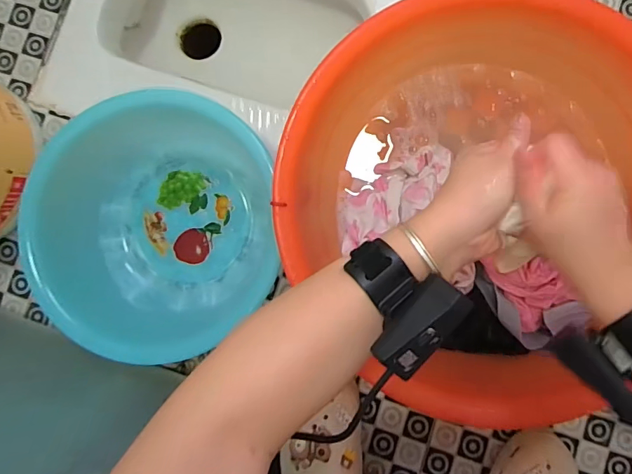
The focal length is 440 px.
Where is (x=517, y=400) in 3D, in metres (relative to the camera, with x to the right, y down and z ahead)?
(0.220, 0.173, 0.478)

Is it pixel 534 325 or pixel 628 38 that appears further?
pixel 534 325

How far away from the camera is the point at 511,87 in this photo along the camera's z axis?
56.5cm

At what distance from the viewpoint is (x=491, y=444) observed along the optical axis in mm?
610

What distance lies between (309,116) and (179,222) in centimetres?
27.9

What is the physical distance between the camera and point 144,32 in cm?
79.5

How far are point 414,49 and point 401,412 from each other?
0.495 meters

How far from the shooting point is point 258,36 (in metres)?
0.836

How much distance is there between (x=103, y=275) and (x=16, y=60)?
1.221ft

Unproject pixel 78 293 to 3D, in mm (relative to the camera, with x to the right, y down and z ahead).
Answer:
(-302, 67, 641)

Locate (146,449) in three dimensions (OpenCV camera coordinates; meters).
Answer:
(-0.095, 0.120, 0.293)

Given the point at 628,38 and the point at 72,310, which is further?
the point at 72,310

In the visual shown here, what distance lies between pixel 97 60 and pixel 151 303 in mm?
385

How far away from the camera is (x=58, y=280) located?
25.18 inches

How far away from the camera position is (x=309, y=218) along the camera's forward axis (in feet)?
1.802

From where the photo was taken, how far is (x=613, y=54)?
1.464ft

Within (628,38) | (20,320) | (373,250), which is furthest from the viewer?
(20,320)

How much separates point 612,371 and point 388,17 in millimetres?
420

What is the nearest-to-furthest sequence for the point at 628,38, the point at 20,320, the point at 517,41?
the point at 628,38
the point at 517,41
the point at 20,320

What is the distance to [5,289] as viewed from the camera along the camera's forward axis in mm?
754

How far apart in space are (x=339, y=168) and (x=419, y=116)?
5.17 inches

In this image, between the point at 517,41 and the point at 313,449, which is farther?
the point at 313,449

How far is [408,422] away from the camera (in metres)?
0.630
